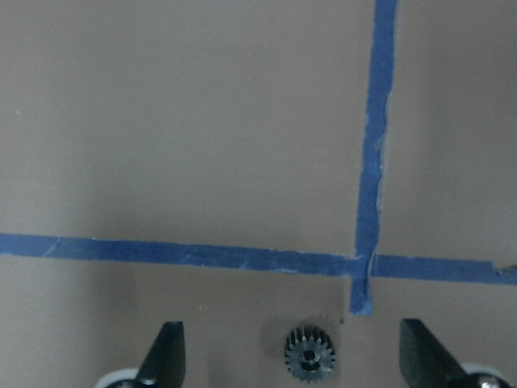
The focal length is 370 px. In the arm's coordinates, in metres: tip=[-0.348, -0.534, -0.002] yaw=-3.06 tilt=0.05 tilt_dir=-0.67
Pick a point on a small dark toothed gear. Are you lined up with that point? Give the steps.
Small dark toothed gear: pixel (309, 353)
Spot straight below the gripper: (289, 321)
Gap right in the image ≈ 0.008 m
Gap up in the image ≈ -0.012 m
Image right, in the arm's axes = (cos(yaw), sin(yaw)) = (cos(-3.06), sin(-3.06)) = (-0.997, -0.082)
Image up, in the arm's axes = (-sin(yaw), cos(yaw)) = (0.082, -0.997)
Move = gap right · image right + gap up · image up = 0.008 · (-0.997, -0.082) + (-0.012) · (0.082, -0.997) = (-0.009, 0.011) m
Target = tip + move = (-0.348, -0.534) + (-0.009, 0.011) = (-0.357, -0.523) m
Length of the move = √((-0.009)² + 0.011²) = 0.014 m
Lined up (within 0.02 m)? 0.014 < 0.02, so yes
